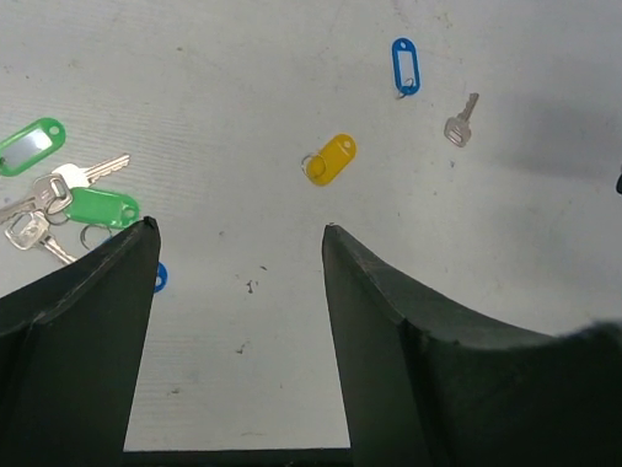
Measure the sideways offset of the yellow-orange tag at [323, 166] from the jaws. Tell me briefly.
It comes to 5.5 cm to the right.
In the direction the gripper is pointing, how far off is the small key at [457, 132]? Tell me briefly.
Around 20.9 cm forward.
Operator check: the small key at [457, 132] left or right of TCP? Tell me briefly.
right
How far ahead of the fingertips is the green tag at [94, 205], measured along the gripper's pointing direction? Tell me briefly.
10.0 cm ahead.
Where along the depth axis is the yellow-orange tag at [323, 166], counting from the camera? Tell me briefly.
I'd estimate 36.5 cm.
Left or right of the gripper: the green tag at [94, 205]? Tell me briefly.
Easy: left.
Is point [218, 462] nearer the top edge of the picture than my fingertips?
No.
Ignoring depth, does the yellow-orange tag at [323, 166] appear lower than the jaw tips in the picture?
No.
